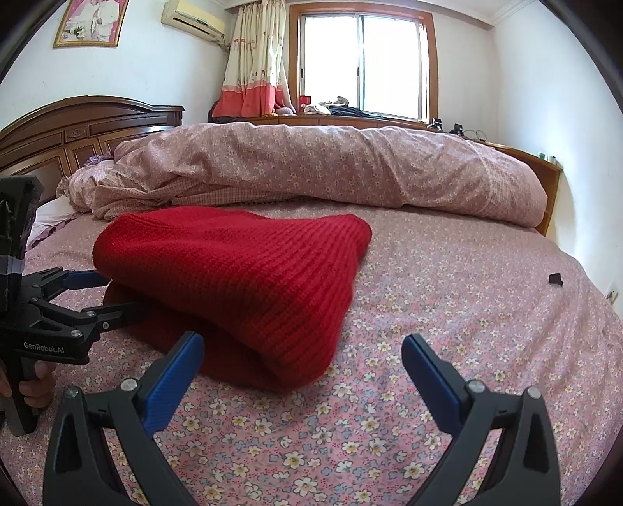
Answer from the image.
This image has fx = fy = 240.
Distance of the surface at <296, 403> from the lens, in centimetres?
13.3

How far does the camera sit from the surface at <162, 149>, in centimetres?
48.0

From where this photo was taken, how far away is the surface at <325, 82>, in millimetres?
2019

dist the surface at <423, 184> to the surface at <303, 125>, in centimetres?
188.8

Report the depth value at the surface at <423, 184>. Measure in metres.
0.416

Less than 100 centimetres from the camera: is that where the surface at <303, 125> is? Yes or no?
No.

